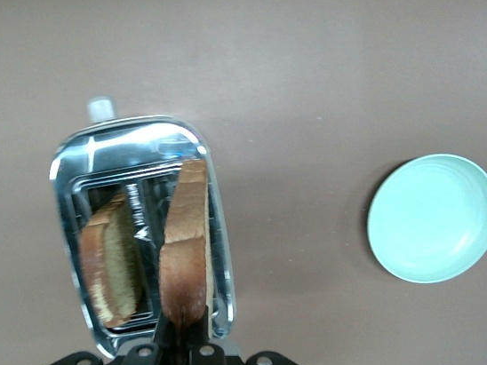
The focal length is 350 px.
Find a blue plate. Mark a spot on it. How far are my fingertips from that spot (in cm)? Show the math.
Where the fingertips would meet: pixel (184, 324), depth ≈ 16.4 cm
Blue plate: pixel (428, 208), depth ≈ 52.3 cm
Ahead = object depth - fingertip depth = 52.3 - 16.4 = 35.9 cm
Right of the fingertips ≈ 35.2 cm
Down from the fingertips ≈ -4.0 cm
Distance = √(ahead² + right² + down²) = √(35.9² + 35.2² + (-4.0)²) = 50.4 cm
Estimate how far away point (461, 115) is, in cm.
50.4
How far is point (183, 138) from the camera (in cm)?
31.6
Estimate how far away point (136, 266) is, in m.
0.35
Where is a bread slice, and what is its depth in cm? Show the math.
Pixel: (110, 260)
Opposite edges: (99, 209), (123, 323)
Span in the image = √((123 - 99)² + (323 - 209)²) = 116 px
Actual span ≈ 10.7 cm
Depth = focal length · actual span / span in the image = 350 · 10.7 / 116 = 32.3 cm
